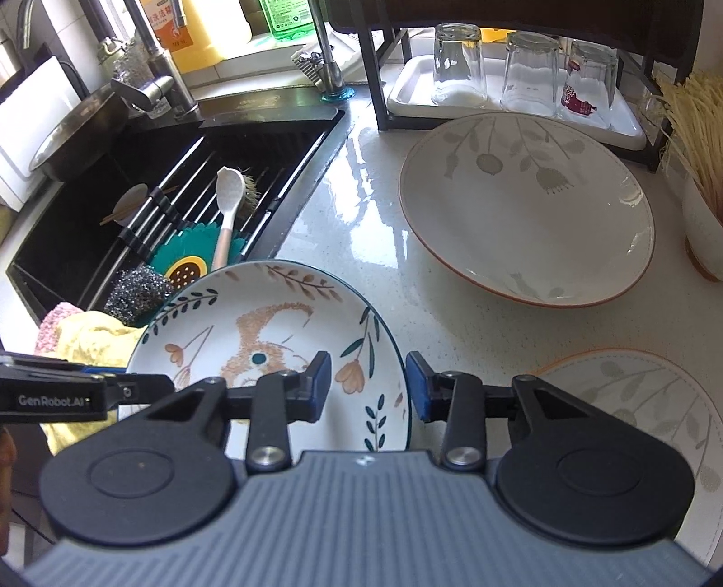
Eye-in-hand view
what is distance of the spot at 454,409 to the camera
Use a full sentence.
In this image, the depth of the spot at 454,409 is roughly 0.07 m.
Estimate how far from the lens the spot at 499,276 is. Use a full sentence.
The spot at 499,276 appears at a camera distance of 0.20 m.
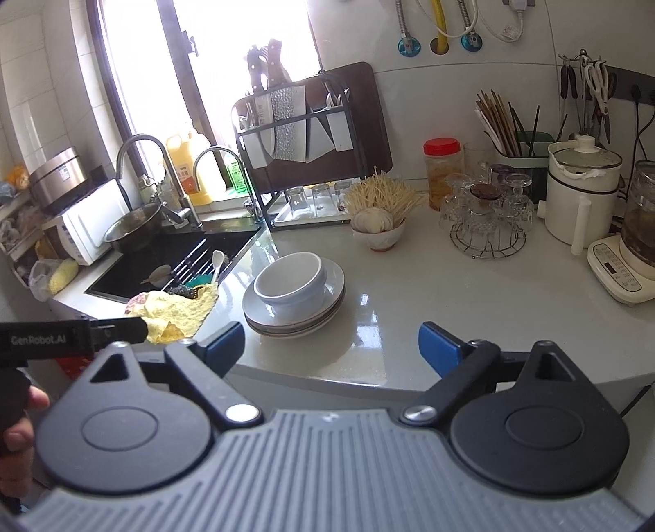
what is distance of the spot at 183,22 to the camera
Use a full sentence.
In this image, the depth of the spot at 183,22 is roughly 0.80 m.
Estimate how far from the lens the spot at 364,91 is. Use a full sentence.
The spot at 364,91 appears at a camera distance of 0.68 m.
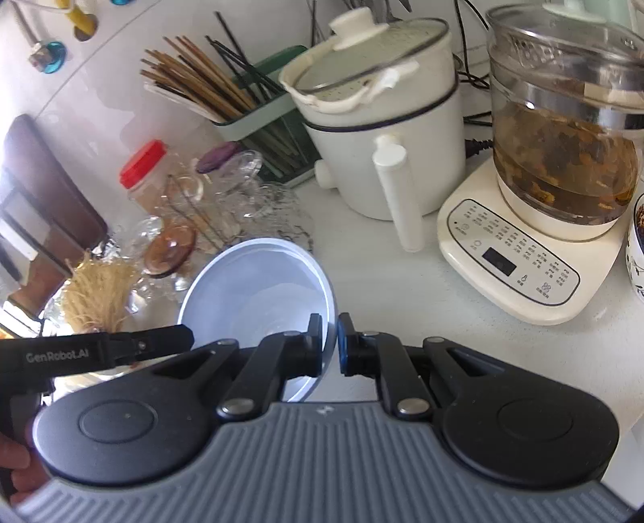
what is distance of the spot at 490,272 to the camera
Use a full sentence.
In this image, the depth of the spot at 490,272 is roughly 0.22 m.
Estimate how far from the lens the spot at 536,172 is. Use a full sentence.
The spot at 536,172 appears at a camera distance of 0.19 m.
